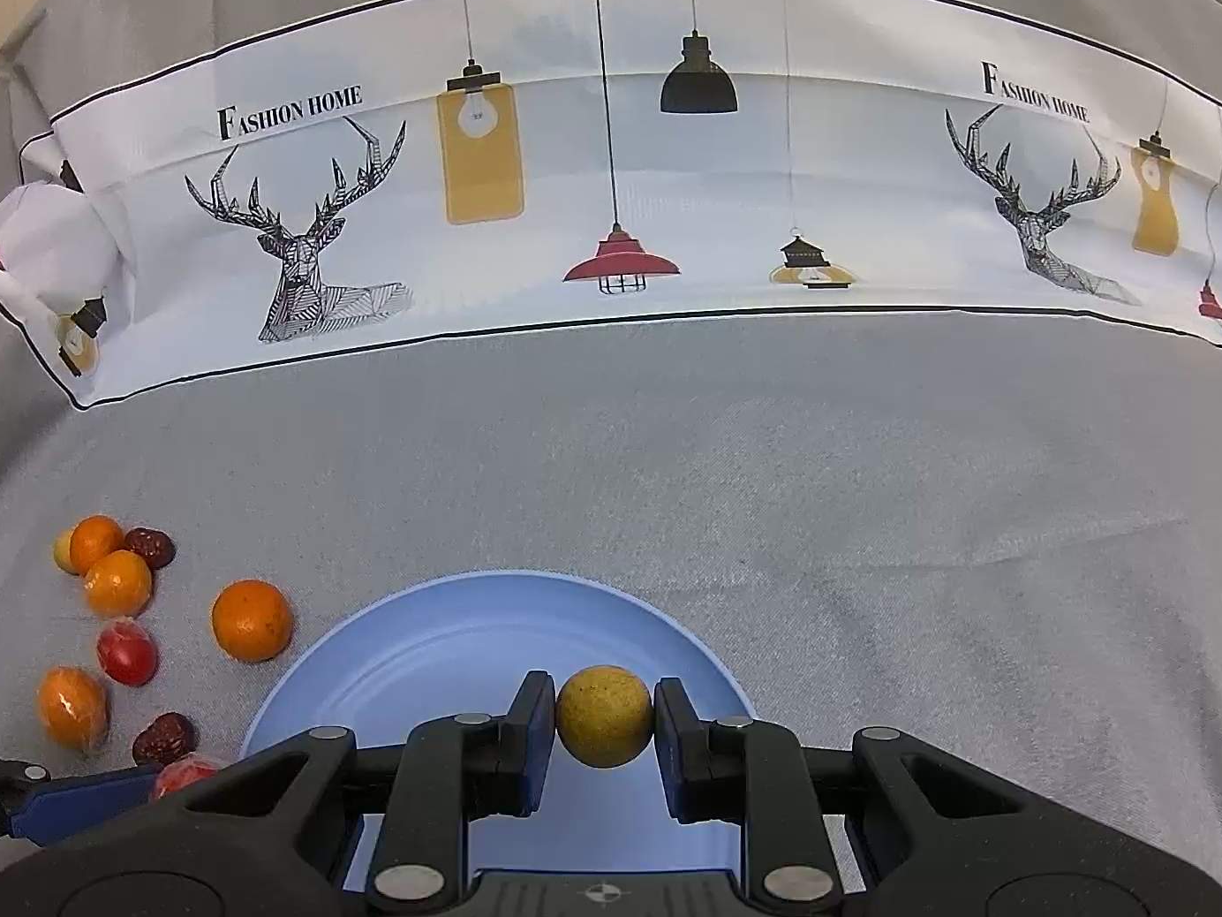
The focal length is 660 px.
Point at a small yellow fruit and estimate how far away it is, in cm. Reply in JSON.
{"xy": [604, 702], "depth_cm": 13.1}
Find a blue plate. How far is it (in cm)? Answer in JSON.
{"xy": [442, 647], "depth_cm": 26.7}
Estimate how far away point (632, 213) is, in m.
0.460
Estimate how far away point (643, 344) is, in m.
0.397
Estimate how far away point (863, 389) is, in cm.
36.0
